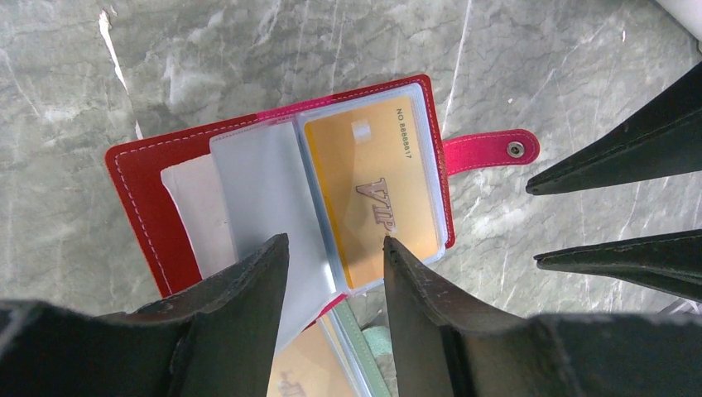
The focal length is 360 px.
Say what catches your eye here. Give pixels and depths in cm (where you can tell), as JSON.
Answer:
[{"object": "gold credit card", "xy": [373, 189], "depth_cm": 17.4}, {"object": "card holder", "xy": [141, 207], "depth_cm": 12.3}, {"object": "clear sleeve", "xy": [262, 189]}]

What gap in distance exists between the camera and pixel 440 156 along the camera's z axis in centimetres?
20.6

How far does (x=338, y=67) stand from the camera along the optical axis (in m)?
0.177

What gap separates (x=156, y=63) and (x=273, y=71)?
4.8 cm

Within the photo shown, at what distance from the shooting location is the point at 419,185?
7.21 inches

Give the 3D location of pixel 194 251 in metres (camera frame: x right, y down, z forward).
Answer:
(-0.058, 0.019, 0.132)

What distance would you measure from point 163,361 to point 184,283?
0.288 feet

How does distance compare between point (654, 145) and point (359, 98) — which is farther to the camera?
point (359, 98)

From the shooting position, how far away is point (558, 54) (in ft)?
0.799

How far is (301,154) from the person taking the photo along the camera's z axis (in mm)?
163

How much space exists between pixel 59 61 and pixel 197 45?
49 mm

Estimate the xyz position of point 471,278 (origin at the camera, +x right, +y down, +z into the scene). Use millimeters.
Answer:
(82, 52, 241)

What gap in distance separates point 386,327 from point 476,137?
12.5 cm

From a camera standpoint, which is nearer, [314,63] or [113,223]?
[113,223]

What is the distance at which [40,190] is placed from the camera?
134 millimetres

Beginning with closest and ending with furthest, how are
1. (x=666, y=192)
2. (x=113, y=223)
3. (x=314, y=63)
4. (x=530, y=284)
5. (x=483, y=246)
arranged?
1. (x=113, y=223)
2. (x=314, y=63)
3. (x=483, y=246)
4. (x=530, y=284)
5. (x=666, y=192)

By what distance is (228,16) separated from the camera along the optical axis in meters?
0.152

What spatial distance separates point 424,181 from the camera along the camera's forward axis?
0.184 m
